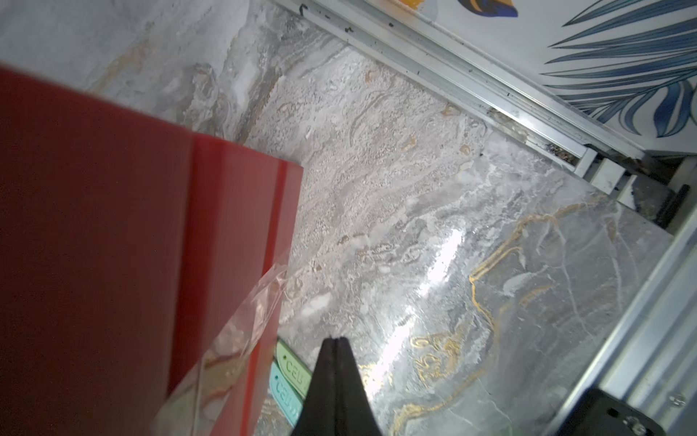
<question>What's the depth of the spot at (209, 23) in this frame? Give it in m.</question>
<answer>0.209 m.</answer>
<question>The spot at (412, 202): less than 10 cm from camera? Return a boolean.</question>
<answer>False</answer>
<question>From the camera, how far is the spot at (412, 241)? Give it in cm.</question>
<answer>21.9 cm.</answer>
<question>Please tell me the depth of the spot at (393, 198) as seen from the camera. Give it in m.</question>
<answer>0.216 m.</answer>
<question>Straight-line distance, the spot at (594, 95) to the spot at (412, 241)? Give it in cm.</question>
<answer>17.3 cm.</answer>
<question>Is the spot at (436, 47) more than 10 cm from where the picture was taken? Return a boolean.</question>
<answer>True</answer>
